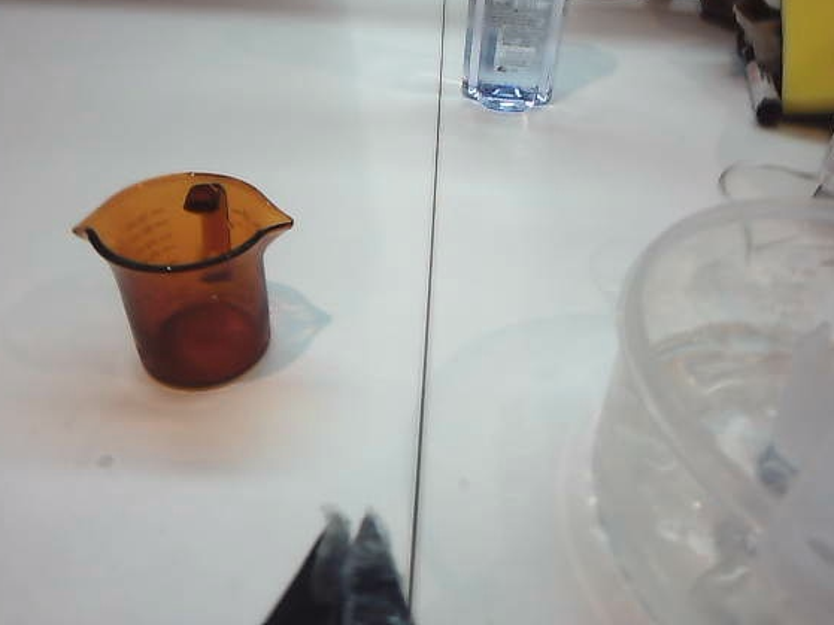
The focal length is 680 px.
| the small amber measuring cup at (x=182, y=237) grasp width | 6.2 centimeters |
